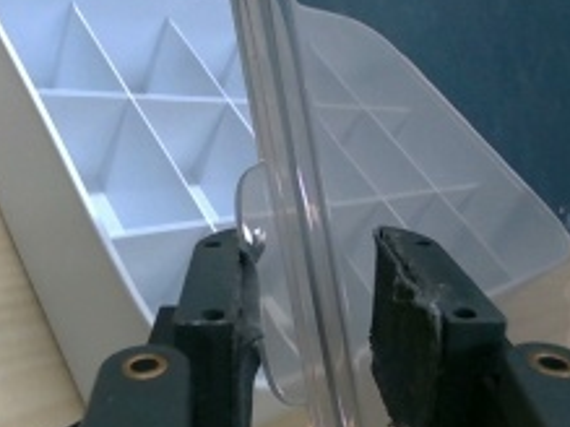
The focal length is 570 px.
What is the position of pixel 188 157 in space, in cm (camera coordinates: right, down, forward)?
(-5.3, -3.1, 31.3)

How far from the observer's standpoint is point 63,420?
205mm

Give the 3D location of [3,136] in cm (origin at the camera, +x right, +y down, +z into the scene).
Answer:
(-11.6, -3.2, 23.0)

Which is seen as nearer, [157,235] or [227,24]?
[157,235]

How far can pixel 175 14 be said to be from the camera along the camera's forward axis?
0.335 m

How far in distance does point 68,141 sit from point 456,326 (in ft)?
0.749

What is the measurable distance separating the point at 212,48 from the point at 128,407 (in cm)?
32.6

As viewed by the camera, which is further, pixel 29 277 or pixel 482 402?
pixel 29 277

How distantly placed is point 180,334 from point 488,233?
15.6 centimetres

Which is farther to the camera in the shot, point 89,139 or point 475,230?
point 89,139

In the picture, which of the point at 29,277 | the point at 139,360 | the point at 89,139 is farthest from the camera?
the point at 89,139

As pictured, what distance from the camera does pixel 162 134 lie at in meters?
0.292

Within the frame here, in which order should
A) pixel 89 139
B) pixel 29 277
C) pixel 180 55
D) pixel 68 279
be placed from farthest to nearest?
1. pixel 180 55
2. pixel 89 139
3. pixel 29 277
4. pixel 68 279

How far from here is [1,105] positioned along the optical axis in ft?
0.743

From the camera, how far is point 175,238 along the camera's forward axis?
0.222m

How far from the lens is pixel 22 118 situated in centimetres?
21.1

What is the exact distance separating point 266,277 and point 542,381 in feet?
0.170

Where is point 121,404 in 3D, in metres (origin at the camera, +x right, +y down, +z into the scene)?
(-0.018, 0.021, 0.061)

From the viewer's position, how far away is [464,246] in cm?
19.6

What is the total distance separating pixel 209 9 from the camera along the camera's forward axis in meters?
0.345

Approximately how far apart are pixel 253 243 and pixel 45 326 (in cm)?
15.6

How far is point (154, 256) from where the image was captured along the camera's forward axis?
0.716ft

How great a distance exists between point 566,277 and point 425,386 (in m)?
0.168
